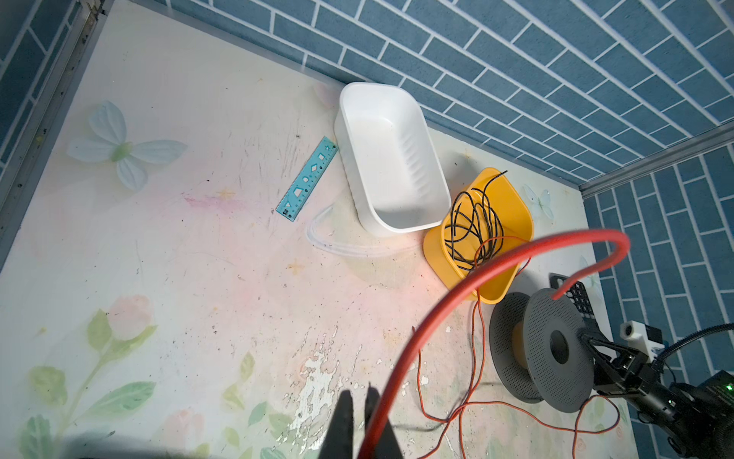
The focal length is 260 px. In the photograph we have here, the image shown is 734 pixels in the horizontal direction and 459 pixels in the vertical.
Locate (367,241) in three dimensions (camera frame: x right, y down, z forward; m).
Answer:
(0.016, -0.013, 0.434)

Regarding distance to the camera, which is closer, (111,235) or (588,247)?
(111,235)

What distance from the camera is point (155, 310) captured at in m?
0.301

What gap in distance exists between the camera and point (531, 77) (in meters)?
0.492

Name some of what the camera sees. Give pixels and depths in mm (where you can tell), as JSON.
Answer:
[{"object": "wire", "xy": [436, 310]}, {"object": "grey perforated spool", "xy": [556, 314], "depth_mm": 484}]

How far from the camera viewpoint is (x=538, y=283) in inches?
23.24

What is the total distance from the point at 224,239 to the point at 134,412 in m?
0.198

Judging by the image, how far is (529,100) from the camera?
0.537m

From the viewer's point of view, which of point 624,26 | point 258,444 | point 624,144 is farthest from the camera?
point 624,144

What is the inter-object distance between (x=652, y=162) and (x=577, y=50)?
47.0cm

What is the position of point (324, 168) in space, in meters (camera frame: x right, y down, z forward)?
(-0.056, -0.130, 0.435)

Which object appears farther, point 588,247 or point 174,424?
point 588,247

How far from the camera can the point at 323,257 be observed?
1.306ft

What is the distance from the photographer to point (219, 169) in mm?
367

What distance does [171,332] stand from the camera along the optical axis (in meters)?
0.301

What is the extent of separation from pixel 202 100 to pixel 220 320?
0.302m

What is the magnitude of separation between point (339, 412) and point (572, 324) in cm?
60.1

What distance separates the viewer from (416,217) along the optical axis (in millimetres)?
487
